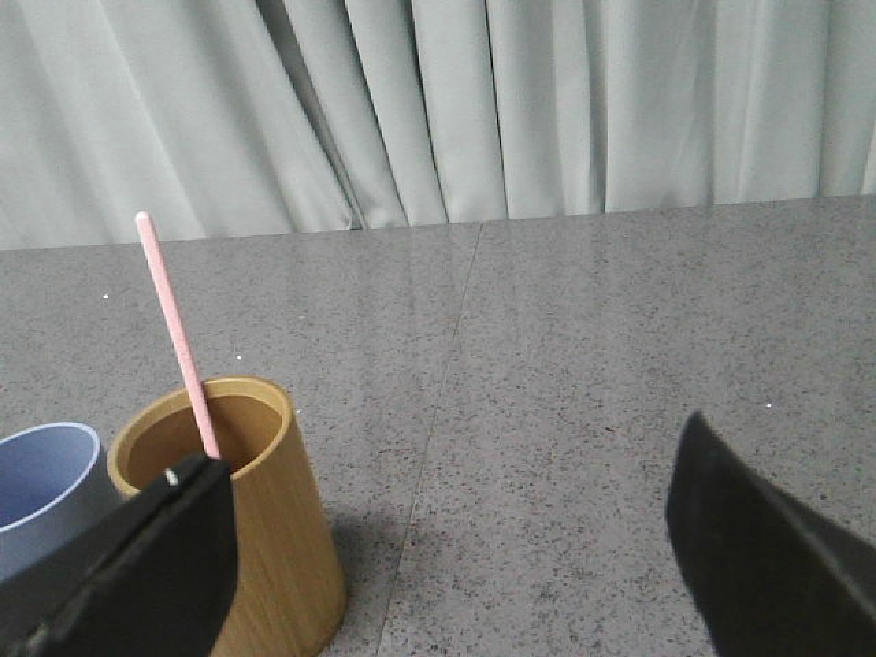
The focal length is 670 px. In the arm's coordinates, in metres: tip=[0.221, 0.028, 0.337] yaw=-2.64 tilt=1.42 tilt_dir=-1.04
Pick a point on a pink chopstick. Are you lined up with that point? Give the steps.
Pink chopstick: pixel (175, 334)
Where the gripper would land if lowered straight down: below the picture
Gap right in the picture ≈ -0.125 m
Gap up in the picture ≈ 0.163 m
Picture right, in the arm's axes = (cos(yaw), sin(yaw)) = (cos(-2.64), sin(-2.64)) = (-0.877, -0.481)
Picture up, in the arm's axes = (-sin(yaw), cos(yaw)) = (0.481, -0.877)
Move = gap right × picture right + gap up × picture up = -0.125 × (-0.877, -0.481) + 0.163 × (0.481, -0.877) = (0.188, -0.083) m
New position = tip + move = (0.221, 0.028) + (0.188, -0.083) = (0.409, -0.055) m
Length of the move = √(0.188² + (-0.083)²) = 0.206 m
Lined up (within 0.02 m)? 0.206 ≥ 0.02, so no
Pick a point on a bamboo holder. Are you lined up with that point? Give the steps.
Bamboo holder: pixel (284, 548)
Where the gripper would land if lowered straight down: below the picture
Gap right in the picture ≈ -0.098 m
Gap up in the picture ≈ 0.125 m
Picture right, in the arm's axes = (cos(yaw), sin(yaw)) = (cos(-2.64), sin(-2.64)) = (-0.877, -0.481)
Picture up, in the arm's axes = (-sin(yaw), cos(yaw)) = (0.481, -0.877)
Move = gap right × picture right + gap up × picture up = -0.098 × (-0.877, -0.481) + 0.125 × (0.481, -0.877) = (0.146, -0.062) m
New position = tip + move = (0.221, 0.028) + (0.146, -0.062) = (0.367, -0.034) m
Length of the move = √(0.146² + (-0.062)²) = 0.159 m
Lined up (within 0.02 m)? 0.159 ≥ 0.02, so no
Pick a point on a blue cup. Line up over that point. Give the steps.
Blue cup: pixel (43, 490)
Where the gripper would land if lowered straight down: below the picture
Gap right in the picture ≈ -0.251 m
Gap up in the picture ≈ 0.193 m
Picture right, in the arm's axes = (cos(yaw), sin(yaw)) = (cos(-2.64), sin(-2.64)) = (-0.877, -0.481)
Picture up, in the arm's axes = (-sin(yaw), cos(yaw)) = (0.481, -0.877)
Move = gap right × picture right + gap up × picture up = -0.251 × (-0.877, -0.481) + 0.193 × (0.481, -0.877) = (0.313, -0.049) m
New position = tip + move = (0.221, 0.028) + (0.313, -0.049) = (0.534, -0.021) m
Length of the move = √(0.313² + (-0.049)²) = 0.317 m
Lined up before the move (within 0.02 m)? 0.317 ≥ 0.02, so no
